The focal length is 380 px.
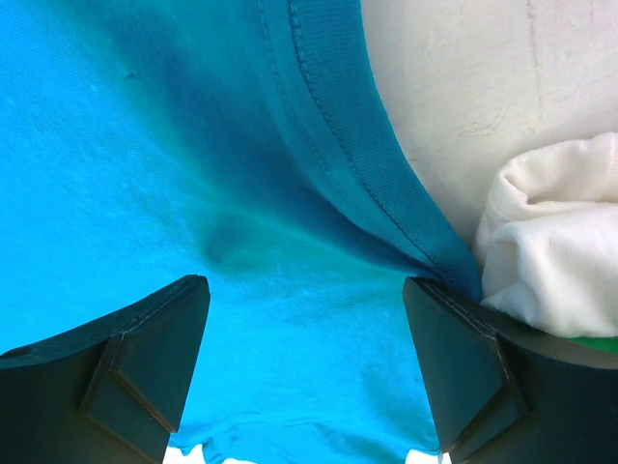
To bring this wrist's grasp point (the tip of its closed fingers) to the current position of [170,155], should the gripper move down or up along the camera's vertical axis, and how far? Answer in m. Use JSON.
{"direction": "up", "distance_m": 0.044}

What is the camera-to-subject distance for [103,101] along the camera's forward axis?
0.116m

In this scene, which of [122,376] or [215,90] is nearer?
[122,376]

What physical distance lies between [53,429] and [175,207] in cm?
9.2

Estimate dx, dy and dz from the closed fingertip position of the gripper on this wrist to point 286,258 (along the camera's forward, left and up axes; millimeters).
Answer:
(1, 5, 8)

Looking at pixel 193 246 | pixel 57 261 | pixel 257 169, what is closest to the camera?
pixel 257 169

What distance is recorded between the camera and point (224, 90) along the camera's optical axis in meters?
0.108

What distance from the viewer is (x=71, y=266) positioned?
0.603 feet

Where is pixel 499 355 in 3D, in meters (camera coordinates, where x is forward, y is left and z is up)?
(0.079, -0.040, -0.026)

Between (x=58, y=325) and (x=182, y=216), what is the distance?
0.149m

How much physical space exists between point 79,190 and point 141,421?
0.094m

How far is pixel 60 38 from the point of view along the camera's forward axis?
103mm

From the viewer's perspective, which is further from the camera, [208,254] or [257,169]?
[208,254]

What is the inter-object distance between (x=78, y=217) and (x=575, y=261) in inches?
6.79

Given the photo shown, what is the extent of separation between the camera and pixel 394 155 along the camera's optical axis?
0.109 meters

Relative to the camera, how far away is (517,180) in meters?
0.102

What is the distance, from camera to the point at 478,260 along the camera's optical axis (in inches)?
4.95

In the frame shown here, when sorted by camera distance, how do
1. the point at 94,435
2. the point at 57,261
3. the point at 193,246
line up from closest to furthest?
the point at 94,435, the point at 193,246, the point at 57,261

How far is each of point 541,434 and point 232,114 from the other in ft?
0.345

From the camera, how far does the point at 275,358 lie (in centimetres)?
21.2

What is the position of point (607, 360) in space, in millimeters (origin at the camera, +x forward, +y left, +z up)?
(66, -53, -23)

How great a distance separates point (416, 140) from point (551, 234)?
0.139 feet

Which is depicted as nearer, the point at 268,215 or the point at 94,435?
the point at 94,435

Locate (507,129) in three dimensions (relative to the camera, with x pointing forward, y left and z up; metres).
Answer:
(0.102, -0.054, 0.027)

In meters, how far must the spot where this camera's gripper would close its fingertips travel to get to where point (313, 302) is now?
0.024

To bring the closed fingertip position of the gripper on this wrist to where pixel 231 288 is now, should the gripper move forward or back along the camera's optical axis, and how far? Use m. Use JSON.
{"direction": "forward", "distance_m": 0.023}

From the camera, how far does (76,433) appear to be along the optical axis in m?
0.068
